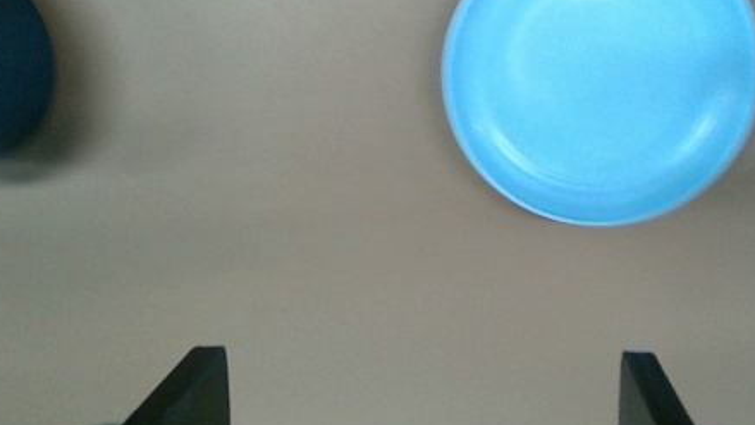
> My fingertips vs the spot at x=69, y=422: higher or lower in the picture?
Higher
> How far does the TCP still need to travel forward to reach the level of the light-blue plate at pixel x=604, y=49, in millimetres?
282 millimetres
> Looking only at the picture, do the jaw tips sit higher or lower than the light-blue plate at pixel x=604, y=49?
Lower
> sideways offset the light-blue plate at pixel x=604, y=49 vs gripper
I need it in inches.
Right by 3.9 inches
